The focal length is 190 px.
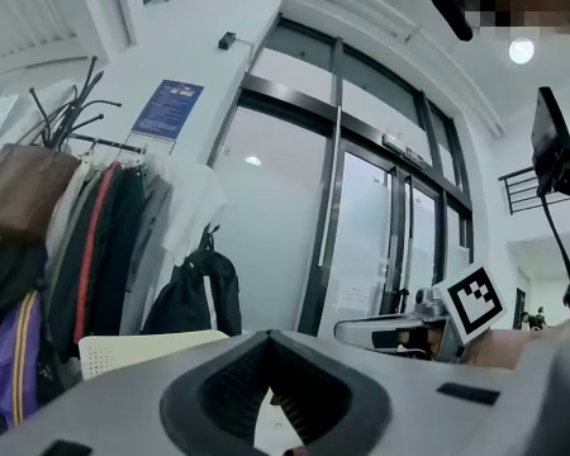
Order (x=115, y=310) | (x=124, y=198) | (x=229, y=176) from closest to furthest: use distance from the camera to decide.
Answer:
(x=115, y=310) → (x=124, y=198) → (x=229, y=176)

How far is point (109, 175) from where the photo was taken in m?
0.499

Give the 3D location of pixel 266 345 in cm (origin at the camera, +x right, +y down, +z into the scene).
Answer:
(-0.9, 6.3, 9.2)

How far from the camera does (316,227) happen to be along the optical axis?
1.494 metres

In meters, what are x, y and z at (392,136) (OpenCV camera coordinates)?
(1.160, -0.990, 1.859)

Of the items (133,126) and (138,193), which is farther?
(133,126)

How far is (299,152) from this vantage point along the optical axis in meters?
1.593

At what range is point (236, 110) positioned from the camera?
1.477m

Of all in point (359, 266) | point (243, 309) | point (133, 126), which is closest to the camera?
point (133, 126)

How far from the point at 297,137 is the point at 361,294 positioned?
145.6 centimetres

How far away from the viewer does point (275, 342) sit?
91mm

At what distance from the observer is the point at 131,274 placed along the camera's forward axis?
1.750 feet

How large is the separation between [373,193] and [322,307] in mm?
1144

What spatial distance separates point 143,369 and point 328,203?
4.833ft

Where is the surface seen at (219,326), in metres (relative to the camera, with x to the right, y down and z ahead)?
(-0.235, 0.362, 0.624)

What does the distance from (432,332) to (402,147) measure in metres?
2.274

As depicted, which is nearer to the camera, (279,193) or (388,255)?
(279,193)

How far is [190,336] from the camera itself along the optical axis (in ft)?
1.361

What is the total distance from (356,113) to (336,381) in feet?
7.643

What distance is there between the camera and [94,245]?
436mm

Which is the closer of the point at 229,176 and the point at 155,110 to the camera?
the point at 155,110

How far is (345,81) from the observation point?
1953mm

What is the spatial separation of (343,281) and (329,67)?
2.474 meters
